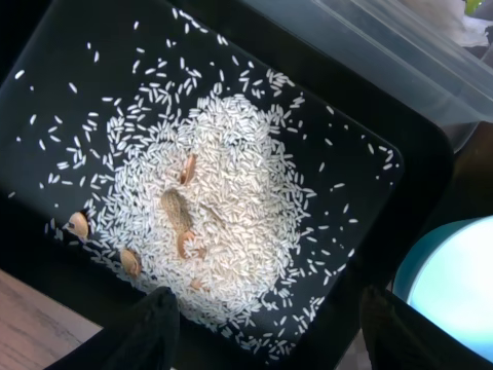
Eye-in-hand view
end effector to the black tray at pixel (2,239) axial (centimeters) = 9
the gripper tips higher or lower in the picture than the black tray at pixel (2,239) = lower
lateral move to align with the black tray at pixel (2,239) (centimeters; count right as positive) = -15
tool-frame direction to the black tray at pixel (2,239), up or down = down
